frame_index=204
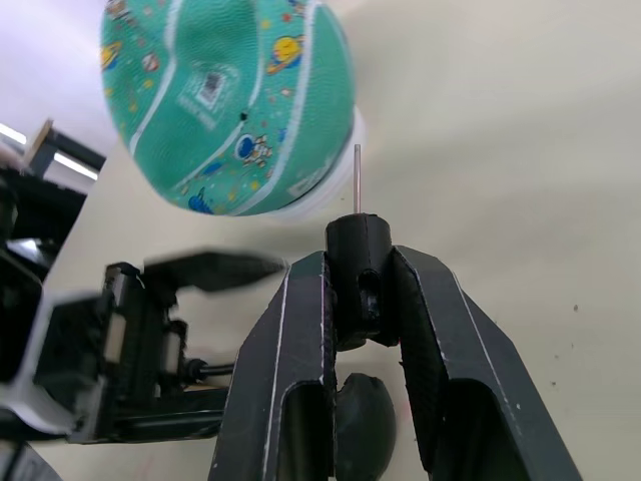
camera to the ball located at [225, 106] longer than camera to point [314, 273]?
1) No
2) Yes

2

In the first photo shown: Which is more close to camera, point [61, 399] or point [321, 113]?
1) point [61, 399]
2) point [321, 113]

1

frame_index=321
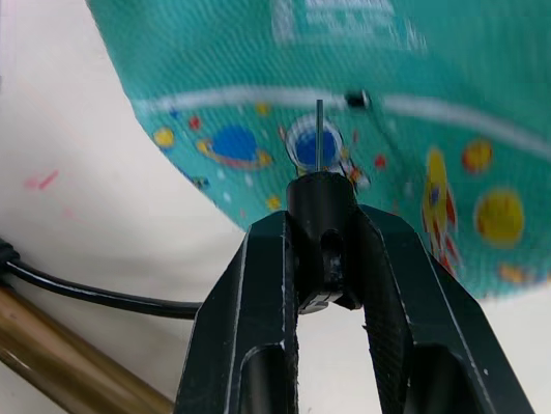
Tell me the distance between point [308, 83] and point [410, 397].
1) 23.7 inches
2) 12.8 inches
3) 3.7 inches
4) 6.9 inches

3

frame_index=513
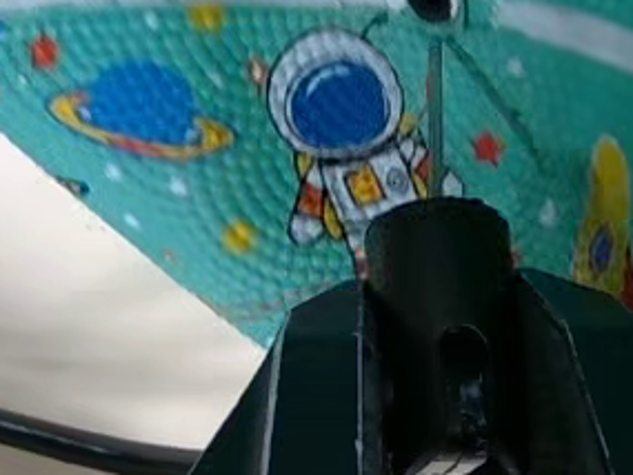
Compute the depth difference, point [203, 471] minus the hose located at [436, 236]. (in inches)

-1.0 inches

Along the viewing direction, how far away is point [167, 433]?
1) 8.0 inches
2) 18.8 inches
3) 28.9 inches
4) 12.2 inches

1

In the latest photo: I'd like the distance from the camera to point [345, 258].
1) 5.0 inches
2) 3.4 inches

1

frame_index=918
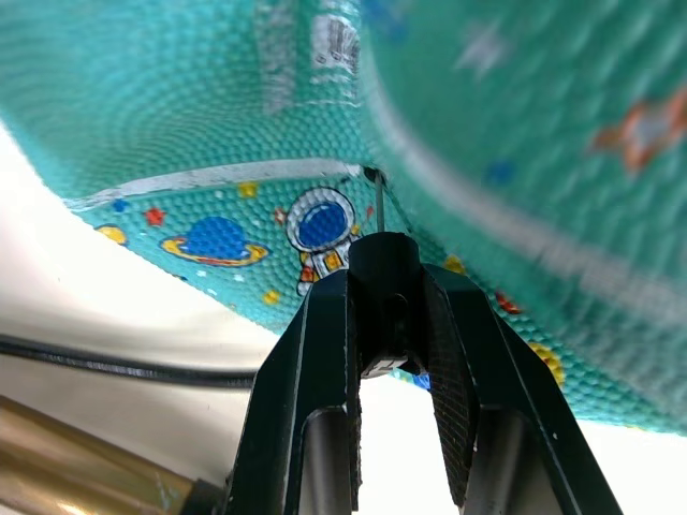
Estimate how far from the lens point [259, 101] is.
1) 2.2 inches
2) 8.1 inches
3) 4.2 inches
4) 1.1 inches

3

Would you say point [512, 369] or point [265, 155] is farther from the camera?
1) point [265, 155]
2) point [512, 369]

1

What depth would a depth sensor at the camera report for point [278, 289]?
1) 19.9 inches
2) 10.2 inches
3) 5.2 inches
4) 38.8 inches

3

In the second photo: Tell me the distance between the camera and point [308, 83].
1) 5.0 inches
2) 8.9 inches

1

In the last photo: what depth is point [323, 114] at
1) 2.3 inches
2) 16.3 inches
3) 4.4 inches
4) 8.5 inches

3

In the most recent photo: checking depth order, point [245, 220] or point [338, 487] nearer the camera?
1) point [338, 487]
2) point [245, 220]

1

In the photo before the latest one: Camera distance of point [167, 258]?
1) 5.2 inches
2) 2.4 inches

1

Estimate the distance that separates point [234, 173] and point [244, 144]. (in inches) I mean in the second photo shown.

0.4 inches

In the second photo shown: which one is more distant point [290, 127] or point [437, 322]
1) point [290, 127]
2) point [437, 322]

1

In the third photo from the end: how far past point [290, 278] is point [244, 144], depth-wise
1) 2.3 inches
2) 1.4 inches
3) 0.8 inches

1

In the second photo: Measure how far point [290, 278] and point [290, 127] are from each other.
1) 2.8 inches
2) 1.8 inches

1

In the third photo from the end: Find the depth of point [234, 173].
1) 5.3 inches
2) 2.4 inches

1

